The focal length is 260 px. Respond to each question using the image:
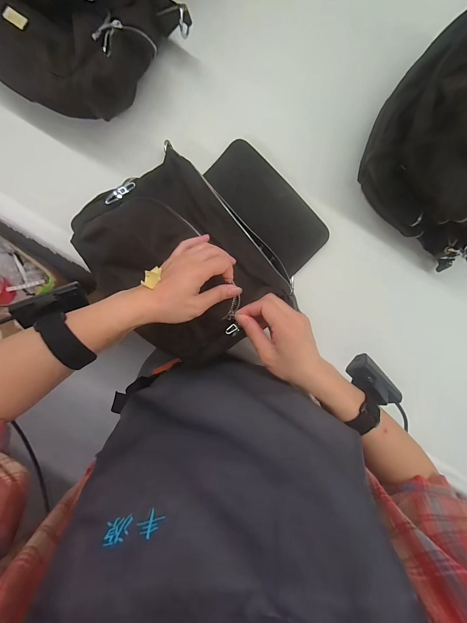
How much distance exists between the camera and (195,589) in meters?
0.143

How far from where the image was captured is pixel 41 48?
0.342 m

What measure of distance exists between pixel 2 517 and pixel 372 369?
37.0 centimetres

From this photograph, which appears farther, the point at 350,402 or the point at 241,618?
the point at 350,402

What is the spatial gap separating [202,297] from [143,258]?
117 mm

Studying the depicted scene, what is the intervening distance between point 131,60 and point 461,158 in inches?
17.57

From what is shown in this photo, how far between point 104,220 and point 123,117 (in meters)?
0.224

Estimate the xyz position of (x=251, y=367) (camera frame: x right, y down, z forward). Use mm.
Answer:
(26, 80, 368)

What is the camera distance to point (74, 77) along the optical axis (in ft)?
1.094

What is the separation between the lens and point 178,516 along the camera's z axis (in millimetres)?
177

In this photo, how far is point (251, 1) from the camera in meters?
0.515

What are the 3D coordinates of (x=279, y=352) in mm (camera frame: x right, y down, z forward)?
(52, 46, 292)

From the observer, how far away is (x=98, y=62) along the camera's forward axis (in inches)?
13.34

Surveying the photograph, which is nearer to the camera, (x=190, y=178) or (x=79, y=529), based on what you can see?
(x=79, y=529)

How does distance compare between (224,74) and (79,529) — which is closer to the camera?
(79,529)

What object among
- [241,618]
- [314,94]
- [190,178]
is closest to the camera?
[241,618]

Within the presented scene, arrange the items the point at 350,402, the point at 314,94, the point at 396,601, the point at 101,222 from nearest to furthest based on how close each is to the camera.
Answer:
the point at 396,601 < the point at 350,402 < the point at 101,222 < the point at 314,94

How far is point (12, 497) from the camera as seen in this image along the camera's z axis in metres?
0.176

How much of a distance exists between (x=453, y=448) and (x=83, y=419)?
1188 mm

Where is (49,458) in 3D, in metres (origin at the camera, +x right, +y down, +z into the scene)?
(-0.673, 0.537, 0.942)

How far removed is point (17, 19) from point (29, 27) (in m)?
0.020

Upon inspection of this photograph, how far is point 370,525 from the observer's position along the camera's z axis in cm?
19.5

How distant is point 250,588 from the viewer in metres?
0.146
